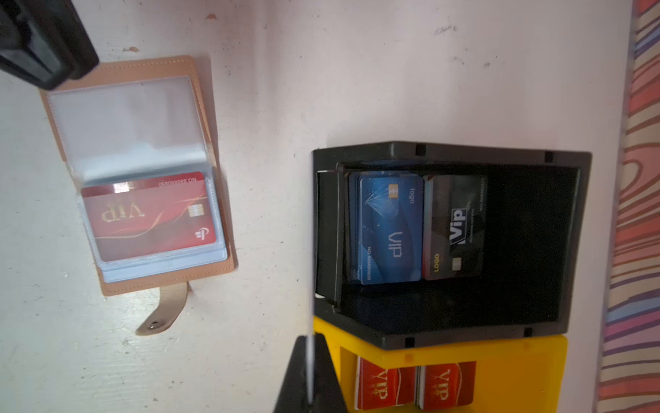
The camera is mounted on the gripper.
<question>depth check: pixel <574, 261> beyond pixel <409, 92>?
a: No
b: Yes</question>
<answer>a</answer>
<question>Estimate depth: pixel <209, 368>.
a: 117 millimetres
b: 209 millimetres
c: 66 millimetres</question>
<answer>b</answer>
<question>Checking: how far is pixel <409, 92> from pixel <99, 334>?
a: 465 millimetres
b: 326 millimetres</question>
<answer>b</answer>
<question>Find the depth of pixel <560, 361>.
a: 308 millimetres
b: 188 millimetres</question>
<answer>b</answer>
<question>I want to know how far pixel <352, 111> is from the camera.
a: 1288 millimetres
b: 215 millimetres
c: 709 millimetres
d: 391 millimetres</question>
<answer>b</answer>
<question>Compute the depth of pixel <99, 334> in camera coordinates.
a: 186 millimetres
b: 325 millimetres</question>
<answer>a</answer>
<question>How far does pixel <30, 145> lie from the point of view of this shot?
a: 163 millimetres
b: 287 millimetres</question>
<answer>a</answer>
